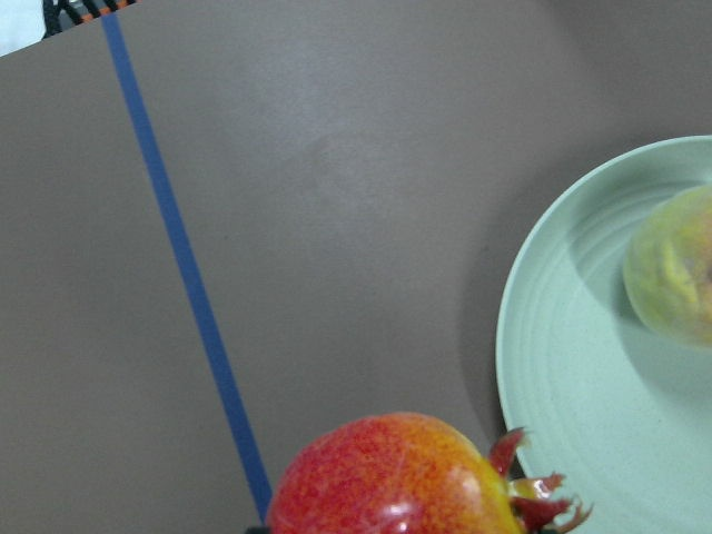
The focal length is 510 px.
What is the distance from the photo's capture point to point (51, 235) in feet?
0.967

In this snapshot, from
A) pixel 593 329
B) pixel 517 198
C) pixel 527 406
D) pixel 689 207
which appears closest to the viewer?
pixel 689 207

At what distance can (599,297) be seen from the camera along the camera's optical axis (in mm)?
269

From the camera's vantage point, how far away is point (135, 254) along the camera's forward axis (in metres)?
0.290

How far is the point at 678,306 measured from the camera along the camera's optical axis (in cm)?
21.5

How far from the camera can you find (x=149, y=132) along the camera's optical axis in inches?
12.08

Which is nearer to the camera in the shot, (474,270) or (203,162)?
(474,270)

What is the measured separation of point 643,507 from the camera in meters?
0.242

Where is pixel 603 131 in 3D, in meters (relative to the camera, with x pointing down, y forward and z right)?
(-0.077, 0.295, 0.142)

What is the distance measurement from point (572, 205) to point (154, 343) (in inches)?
9.12

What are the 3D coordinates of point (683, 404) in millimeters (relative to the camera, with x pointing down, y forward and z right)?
(70, 256, 164)

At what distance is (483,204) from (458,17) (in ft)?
0.402

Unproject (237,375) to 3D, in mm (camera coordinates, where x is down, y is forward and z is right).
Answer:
(59, 273, -63)

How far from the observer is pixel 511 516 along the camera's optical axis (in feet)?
0.472

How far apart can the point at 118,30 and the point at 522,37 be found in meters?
0.252

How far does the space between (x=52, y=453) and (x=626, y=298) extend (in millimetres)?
311

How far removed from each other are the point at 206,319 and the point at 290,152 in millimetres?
107

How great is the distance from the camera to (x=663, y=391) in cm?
25.8

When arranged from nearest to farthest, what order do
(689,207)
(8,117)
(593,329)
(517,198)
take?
(689,207) → (593,329) → (517,198) → (8,117)

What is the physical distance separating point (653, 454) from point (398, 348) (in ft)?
0.439

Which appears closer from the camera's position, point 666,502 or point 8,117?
point 666,502

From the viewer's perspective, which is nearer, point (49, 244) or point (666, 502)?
point (666, 502)

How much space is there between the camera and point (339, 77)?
310mm
